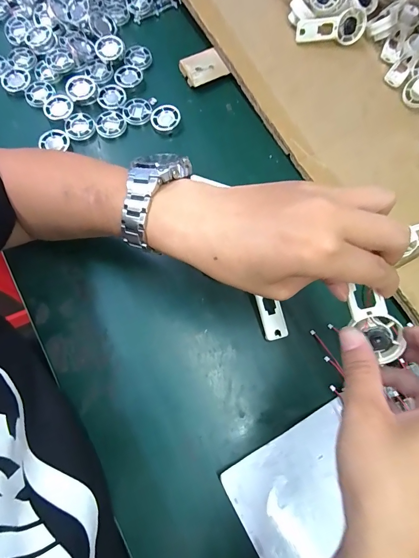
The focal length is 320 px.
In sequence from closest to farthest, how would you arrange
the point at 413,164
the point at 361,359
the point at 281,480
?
the point at 361,359 < the point at 281,480 < the point at 413,164

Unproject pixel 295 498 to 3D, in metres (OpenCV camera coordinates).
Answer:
(0.083, 0.214, 0.314)

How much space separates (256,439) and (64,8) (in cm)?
62.5

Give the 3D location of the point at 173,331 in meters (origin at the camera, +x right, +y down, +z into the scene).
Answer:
(-0.041, 0.060, 0.358)

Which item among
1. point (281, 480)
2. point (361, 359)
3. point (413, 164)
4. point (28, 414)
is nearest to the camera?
point (361, 359)

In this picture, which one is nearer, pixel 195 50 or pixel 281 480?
pixel 281 480

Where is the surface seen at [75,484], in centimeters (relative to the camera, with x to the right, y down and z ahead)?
(-11.2, 17.2, 25.8)

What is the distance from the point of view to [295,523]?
1.014ft

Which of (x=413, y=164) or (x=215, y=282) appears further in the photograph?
(x=413, y=164)

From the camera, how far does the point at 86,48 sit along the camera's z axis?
0.448 m

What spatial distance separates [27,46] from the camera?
0.444 meters

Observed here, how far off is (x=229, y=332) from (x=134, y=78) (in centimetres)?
37.6

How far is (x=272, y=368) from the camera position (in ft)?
1.167

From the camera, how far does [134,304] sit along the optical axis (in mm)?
362

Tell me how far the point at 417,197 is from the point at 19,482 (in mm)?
500

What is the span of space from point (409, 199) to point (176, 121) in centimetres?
30.7

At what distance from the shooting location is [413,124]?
45.7 centimetres

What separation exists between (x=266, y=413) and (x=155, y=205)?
244 mm

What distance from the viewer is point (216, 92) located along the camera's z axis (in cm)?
45.4

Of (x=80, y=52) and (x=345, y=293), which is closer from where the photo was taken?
(x=345, y=293)

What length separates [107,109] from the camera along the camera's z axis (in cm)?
43.2

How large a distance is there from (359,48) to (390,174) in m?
0.212

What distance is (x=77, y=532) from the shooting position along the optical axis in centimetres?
23.1
